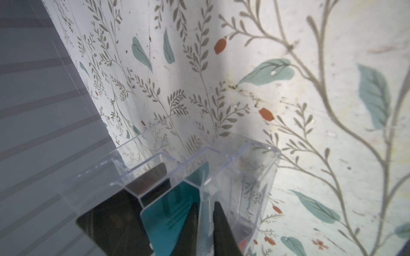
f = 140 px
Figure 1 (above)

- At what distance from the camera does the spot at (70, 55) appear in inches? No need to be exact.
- 10 in.
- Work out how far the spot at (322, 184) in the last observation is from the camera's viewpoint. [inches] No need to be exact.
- 4 in.
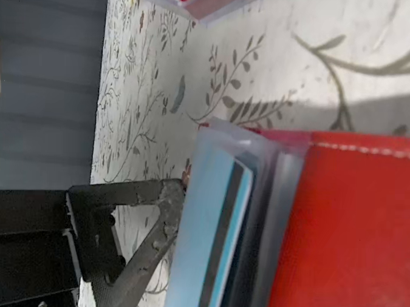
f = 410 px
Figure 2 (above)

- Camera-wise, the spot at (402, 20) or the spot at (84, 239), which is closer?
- The spot at (402, 20).
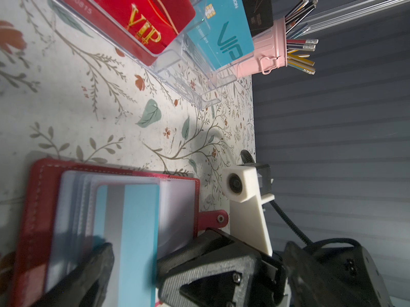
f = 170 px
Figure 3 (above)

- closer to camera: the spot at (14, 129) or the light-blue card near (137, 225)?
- The spot at (14, 129).
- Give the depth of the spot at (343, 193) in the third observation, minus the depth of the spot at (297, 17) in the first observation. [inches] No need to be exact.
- 21 in.
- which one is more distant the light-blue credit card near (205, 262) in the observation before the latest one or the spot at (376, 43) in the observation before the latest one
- The light-blue credit card near (205, 262) in the observation before the latest one.
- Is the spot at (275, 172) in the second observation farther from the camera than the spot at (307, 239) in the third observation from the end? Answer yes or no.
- No.
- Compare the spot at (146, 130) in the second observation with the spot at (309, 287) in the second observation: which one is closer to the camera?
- The spot at (309, 287) in the second observation.
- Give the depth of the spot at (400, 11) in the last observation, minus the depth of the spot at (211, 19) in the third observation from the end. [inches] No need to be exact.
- 18 in.
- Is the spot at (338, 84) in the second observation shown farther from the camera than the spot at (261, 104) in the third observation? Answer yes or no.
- No.
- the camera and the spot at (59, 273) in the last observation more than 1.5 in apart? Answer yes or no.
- Yes.
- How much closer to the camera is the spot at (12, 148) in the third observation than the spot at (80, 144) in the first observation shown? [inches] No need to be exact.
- 10 in.
